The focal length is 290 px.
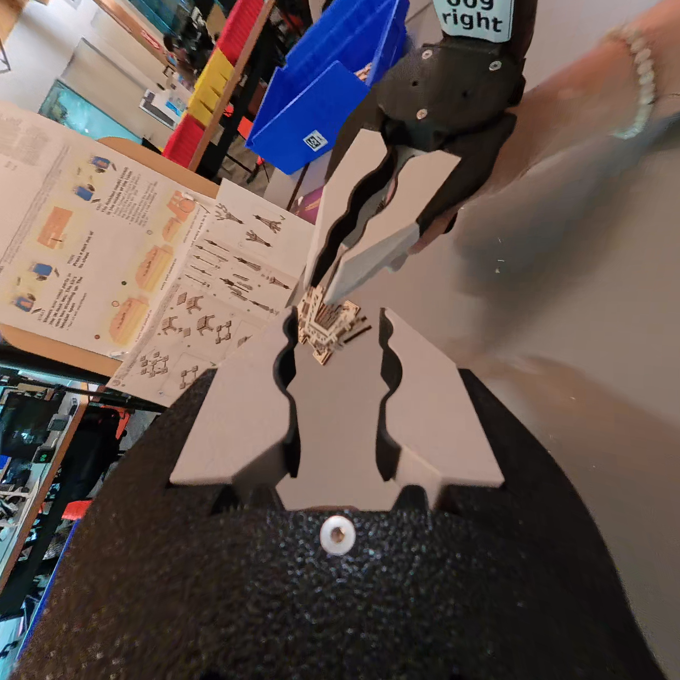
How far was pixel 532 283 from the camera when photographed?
8.69 inches

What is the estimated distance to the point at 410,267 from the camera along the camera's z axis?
31.0cm

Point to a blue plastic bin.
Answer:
[320, 95]

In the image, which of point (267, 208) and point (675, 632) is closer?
point (675, 632)

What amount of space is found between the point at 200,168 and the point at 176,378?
5.431ft

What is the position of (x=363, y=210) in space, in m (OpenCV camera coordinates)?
(0.015, -0.084, 0.185)

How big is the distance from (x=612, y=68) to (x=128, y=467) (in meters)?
0.30

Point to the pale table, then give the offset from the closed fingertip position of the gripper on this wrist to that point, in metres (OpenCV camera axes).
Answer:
(533, 368), offset (0.137, 0.034, 0.049)

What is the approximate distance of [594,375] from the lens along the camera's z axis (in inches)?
7.02

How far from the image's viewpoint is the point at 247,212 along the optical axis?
431 millimetres

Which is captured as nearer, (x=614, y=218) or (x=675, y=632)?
(x=675, y=632)

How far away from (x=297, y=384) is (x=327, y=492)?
13.6 centimetres

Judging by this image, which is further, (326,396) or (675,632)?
(326,396)

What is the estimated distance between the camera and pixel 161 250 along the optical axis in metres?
0.43

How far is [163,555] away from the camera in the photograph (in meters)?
0.05

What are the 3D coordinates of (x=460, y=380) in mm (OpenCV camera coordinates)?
(38, 13, 90)

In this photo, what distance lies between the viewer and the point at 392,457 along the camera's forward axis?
7.1 centimetres

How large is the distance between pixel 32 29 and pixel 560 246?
8.50 meters

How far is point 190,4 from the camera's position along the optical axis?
15.382 ft

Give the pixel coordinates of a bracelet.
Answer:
(646, 86)
